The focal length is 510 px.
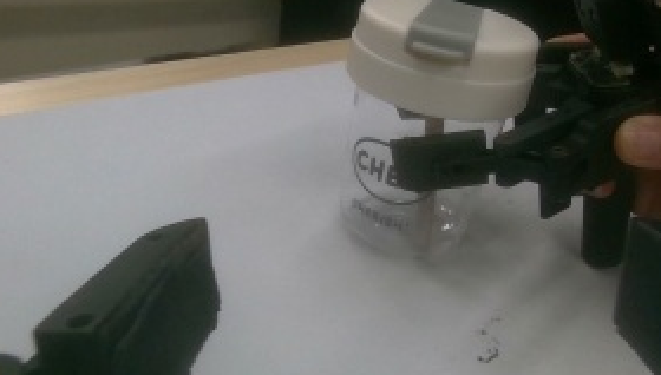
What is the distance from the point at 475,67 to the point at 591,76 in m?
0.058

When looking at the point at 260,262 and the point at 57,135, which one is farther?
the point at 57,135

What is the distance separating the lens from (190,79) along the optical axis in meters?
0.482

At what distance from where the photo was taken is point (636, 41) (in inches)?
7.74

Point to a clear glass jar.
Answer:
(409, 199)

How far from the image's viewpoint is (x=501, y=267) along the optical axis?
268 mm

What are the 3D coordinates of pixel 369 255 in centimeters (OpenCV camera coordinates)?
(2.1, 3.6, 26.4)

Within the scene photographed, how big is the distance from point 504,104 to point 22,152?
26.9cm

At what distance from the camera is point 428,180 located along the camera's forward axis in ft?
0.689

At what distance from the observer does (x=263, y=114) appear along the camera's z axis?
0.388 metres

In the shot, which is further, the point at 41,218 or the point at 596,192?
the point at 41,218

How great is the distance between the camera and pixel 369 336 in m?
0.218

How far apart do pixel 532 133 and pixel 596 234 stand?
9.1 centimetres

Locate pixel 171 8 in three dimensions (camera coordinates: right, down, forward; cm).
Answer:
(-48.6, -54.9, 163.6)

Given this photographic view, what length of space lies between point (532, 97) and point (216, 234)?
6.69 inches

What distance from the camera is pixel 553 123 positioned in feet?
0.651

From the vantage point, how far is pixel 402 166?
211 millimetres

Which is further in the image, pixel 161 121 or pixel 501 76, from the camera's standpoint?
pixel 161 121
